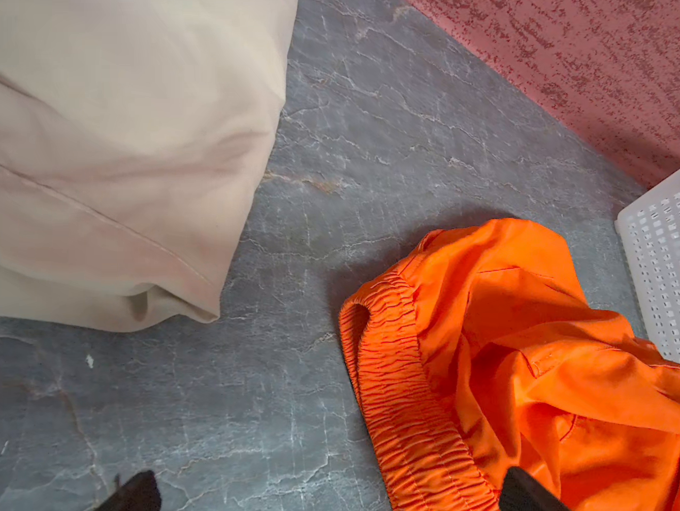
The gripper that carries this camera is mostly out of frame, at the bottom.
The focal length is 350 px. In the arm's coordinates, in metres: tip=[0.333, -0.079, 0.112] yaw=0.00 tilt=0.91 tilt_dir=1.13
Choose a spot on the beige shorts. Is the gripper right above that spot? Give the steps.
Beige shorts: pixel (25, 143)
Where the gripper would land: (229, 456)
Offset right in the image ≈ -0.100 m
Offset up in the image ≈ 0.115 m
Image right, in the arm's axes = (cos(yaw), sin(yaw)) = (cos(0.00), sin(0.00)) = (1.000, 0.000)
Image up, in the arm's axes = (-sin(yaw), cos(yaw)) = (0.000, 1.000)
Move = offset right * image right + offset up * image up = -0.100 * (1.000, 0.000) + 0.115 * (0.000, 1.000) = (-0.100, 0.115) m
New position = tip + move = (0.333, -0.079) + (-0.100, 0.115) = (0.233, 0.036) m
Length of the move = sqrt((-0.100)^2 + 0.115^2) = 0.152 m
Lined up (within 0.02 m)? 0.152 >= 0.02, so no
